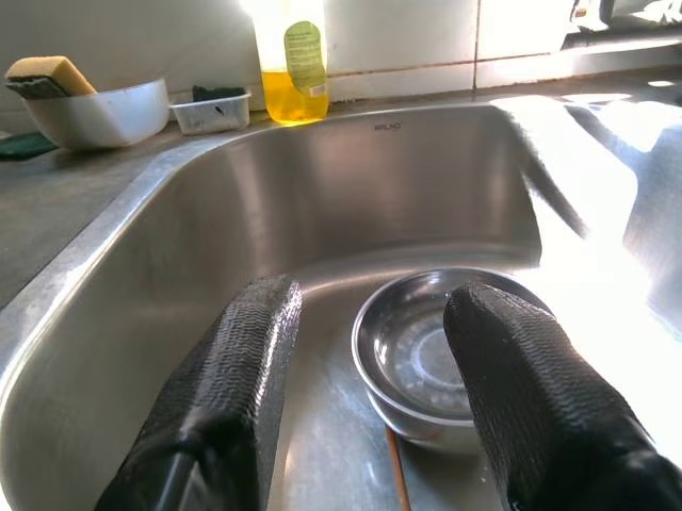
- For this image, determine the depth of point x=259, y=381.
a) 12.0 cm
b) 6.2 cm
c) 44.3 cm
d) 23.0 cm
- b)
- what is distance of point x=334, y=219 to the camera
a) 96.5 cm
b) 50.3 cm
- b)
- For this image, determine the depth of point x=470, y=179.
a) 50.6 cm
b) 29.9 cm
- a)
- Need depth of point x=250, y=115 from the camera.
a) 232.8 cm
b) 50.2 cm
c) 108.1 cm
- b)
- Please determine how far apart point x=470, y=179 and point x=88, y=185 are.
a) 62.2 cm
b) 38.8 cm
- b)
